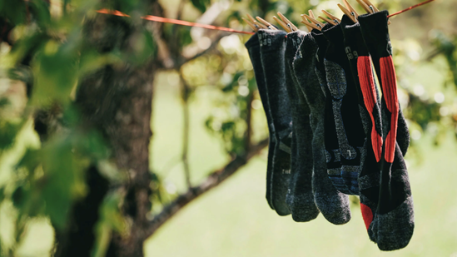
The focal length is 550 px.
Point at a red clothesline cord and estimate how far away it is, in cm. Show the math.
Pixel: (172, 21)
Edge pixels: (96, 11), (252, 32)
Size in the image = sqrt((252 - 96)^2 + (32 - 11)^2) = 157 px
Physical size: about 37.6 cm
Distance = focal length * physical size / size in the image = 550 * 37.6 / 157 = 131.7 cm
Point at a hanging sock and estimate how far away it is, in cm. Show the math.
Pixel: (390, 159)
Edge pixels: (377, 12), (394, 249)
Size in the image = sqrt((394 - 377)^2 + (249 - 12)^2) = 238 px
Physical size: about 42.9 cm
Distance = focal length * physical size / size in the image = 550 * 42.9 / 238 = 99.1 cm
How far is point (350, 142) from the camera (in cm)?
108.1
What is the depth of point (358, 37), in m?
1.021
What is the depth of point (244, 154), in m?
1.979
